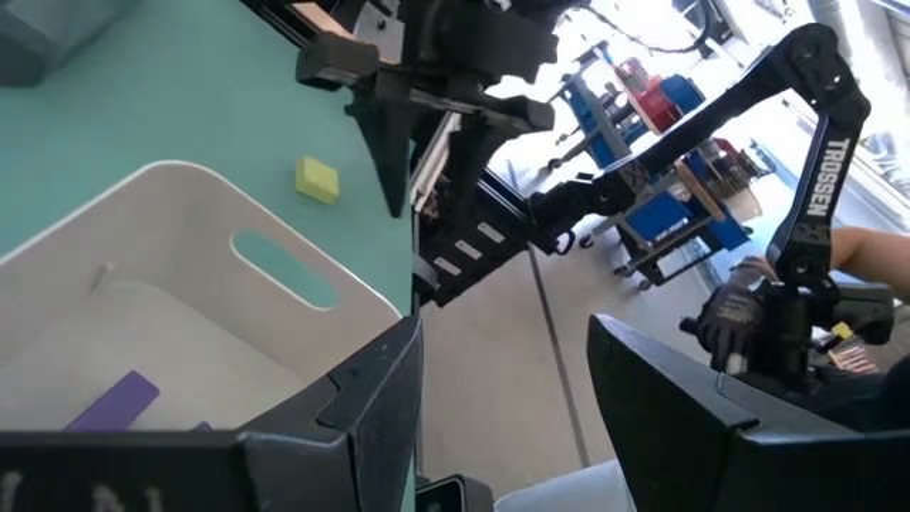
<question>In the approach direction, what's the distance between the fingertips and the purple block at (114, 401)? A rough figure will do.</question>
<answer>5cm more.</answer>
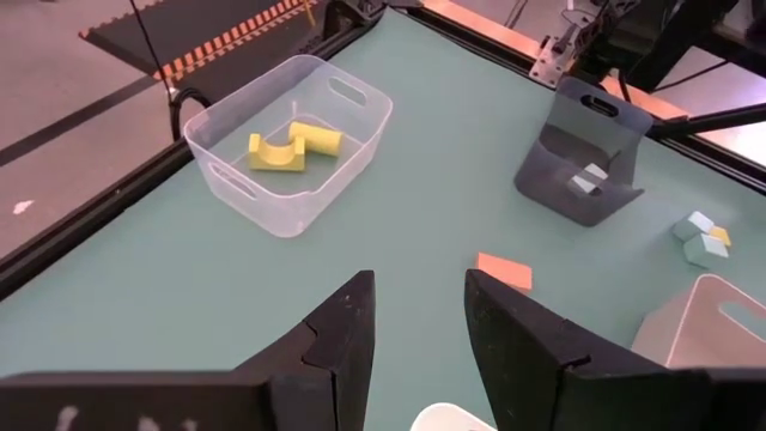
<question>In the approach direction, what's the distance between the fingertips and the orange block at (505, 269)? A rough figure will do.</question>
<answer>28cm more.</answer>
